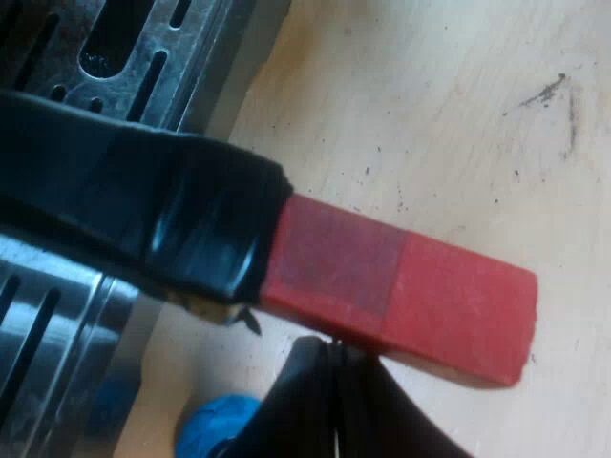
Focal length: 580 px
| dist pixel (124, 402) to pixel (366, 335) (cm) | 18 |
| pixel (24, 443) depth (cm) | 21 |
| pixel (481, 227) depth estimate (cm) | 30 |
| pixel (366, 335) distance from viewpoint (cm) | 10 |
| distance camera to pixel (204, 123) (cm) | 25 |
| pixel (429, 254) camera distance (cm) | 11 |
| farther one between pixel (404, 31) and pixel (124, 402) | pixel (404, 31) |
